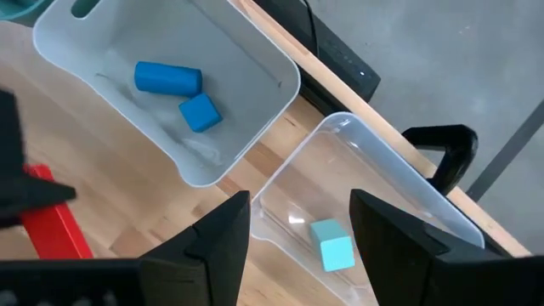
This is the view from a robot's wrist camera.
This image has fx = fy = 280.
camera depth of the teal cube at x=333, y=243 ... 10.3 inches
L/R offset to the teal cube at x=333, y=243 ... 1.7 inches right
